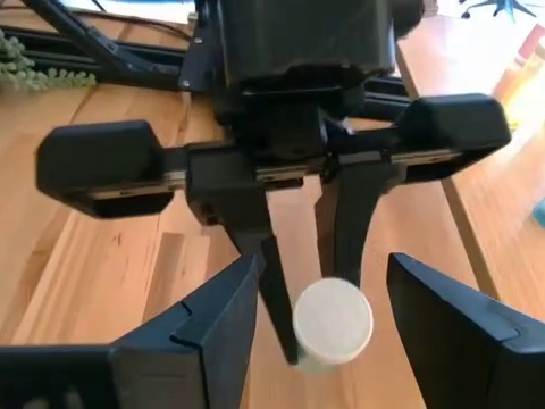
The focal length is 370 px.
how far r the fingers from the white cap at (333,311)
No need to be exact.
Distance is 0.02 metres.
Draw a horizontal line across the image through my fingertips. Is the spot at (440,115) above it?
Yes.
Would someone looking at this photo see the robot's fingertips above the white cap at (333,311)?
Yes.
